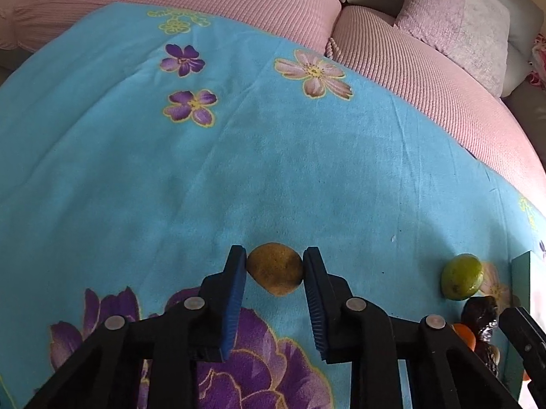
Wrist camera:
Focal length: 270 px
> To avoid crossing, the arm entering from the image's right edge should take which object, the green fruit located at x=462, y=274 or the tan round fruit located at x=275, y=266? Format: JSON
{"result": "the green fruit"}
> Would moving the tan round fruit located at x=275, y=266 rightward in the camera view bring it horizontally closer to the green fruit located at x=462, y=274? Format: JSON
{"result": "yes"}
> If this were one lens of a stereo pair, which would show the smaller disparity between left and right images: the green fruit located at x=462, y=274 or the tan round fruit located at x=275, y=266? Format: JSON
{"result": "the green fruit"}
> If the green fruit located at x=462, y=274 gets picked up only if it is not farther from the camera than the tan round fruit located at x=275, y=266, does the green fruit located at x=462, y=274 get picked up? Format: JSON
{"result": "no"}
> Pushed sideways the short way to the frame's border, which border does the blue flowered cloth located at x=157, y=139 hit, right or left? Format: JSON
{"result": "left"}
